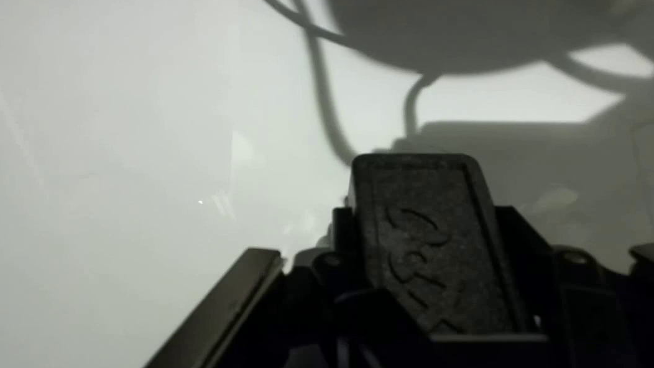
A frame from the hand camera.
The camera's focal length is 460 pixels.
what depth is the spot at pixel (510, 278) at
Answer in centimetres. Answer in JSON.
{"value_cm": 13}
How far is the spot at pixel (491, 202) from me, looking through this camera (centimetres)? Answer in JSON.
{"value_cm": 15}
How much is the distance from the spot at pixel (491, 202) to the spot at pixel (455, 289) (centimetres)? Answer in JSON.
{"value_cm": 4}
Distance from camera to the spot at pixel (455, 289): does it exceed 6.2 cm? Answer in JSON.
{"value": true}
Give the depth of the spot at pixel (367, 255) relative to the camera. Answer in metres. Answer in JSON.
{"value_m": 0.14}
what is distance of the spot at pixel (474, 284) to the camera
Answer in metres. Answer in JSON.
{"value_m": 0.13}
